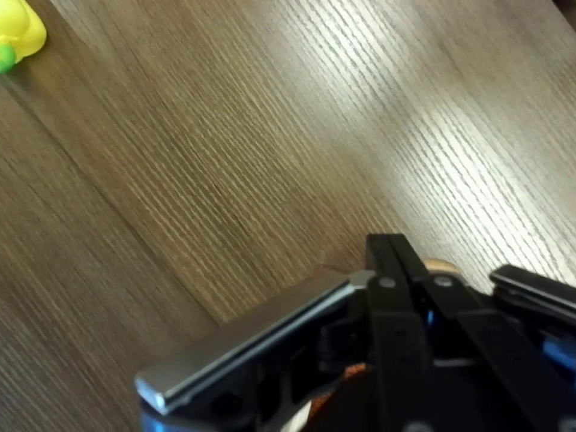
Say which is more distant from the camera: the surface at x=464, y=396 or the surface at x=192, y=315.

the surface at x=192, y=315

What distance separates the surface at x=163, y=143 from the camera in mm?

288 millimetres

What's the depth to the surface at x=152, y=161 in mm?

288 millimetres

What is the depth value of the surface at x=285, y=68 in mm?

282 millimetres

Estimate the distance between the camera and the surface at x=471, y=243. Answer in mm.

273 millimetres

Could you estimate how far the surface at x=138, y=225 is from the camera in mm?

289 millimetres

